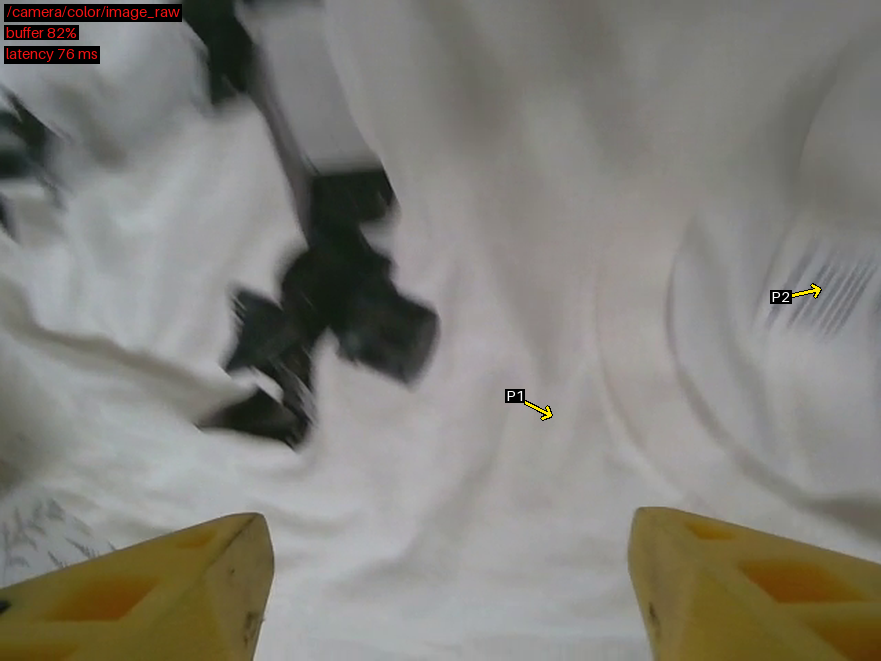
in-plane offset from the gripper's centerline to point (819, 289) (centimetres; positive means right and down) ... (11.2, -1.5)
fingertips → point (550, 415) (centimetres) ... 11.5
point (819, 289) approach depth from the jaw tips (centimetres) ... 7.9
